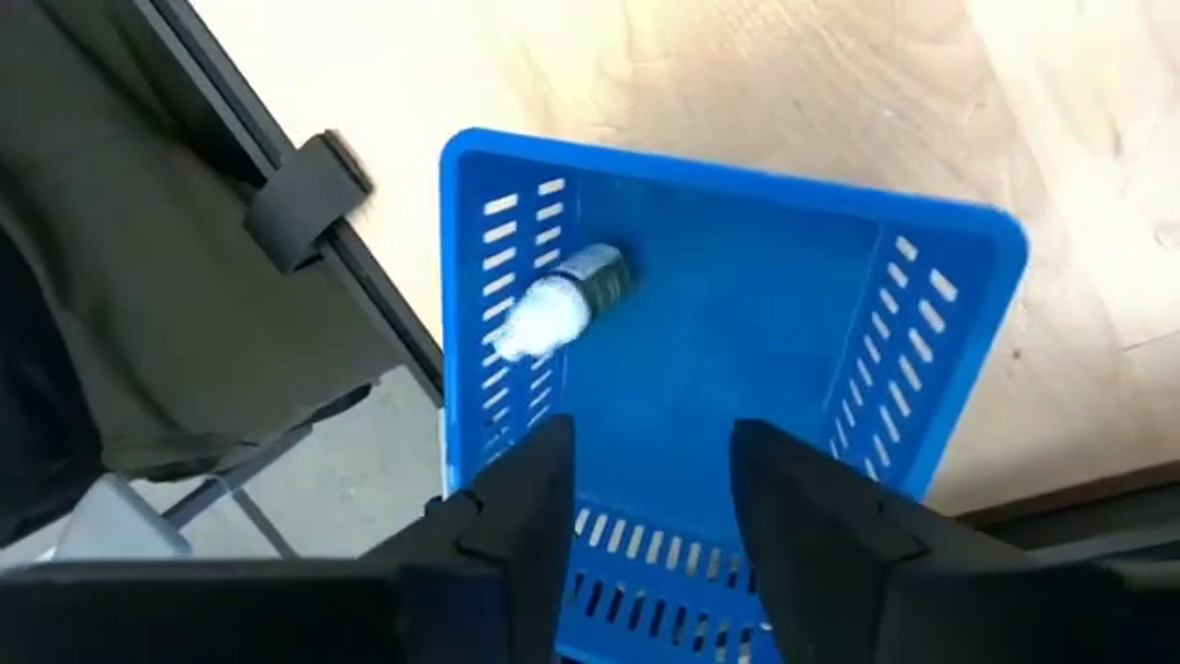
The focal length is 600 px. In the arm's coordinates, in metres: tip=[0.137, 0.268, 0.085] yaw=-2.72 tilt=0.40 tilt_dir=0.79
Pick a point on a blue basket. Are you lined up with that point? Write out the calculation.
Blue basket: pixel (738, 314)
Where the gripper would land: (733, 269)
Offset right in the picture ~ 0.003 m
Offset up in the picture ~ -0.015 m
Picture right, in the arm's axes = (cos(yaw), sin(yaw)) = (cos(-2.72), sin(-2.72)) = (-0.912, -0.409)
Picture up, in the arm's axes = (-sin(yaw), cos(yaw)) = (0.409, -0.912)
Move = offset right * picture right + offset up * picture up = 0.003 * (-0.912, -0.409) + (-0.015) * (0.409, -0.912) = (-0.009, 0.012) m
Goal = tip + move = (0.137, 0.268) + (-0.009, 0.012) = (0.128, 0.280) m
Length of the move = sqrt((-0.009)**2 + 0.012**2) = 0.015 m
Lined up (within 0.02 m)? 0.015 < 0.02, so yes
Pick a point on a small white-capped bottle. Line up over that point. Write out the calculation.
Small white-capped bottle: pixel (563, 305)
Where the gripper would land: (733, 269)
Offset right in the picture ~ -0.038 m
Offset up in the picture ~ -0.001 m
Picture right, in the arm's axes = (cos(yaw), sin(yaw)) = (cos(-2.72), sin(-2.72)) = (-0.912, -0.409)
Picture up, in the arm's axes = (-sin(yaw), cos(yaw)) = (0.409, -0.912)
Move = offset right * picture right + offset up * picture up = -0.038 * (-0.912, -0.409) + (-0.001) * (0.409, -0.912) = (0.034, 0.016) m
Goal = tip + move = (0.137, 0.268) + (0.034, 0.016) = (0.171, 0.284) m
Length of the move = sqrt(0.034**2 + 0.016**2) = 0.038 m
Lined up before the move (within 0.02 m)? 0.038 >= 0.02, so no
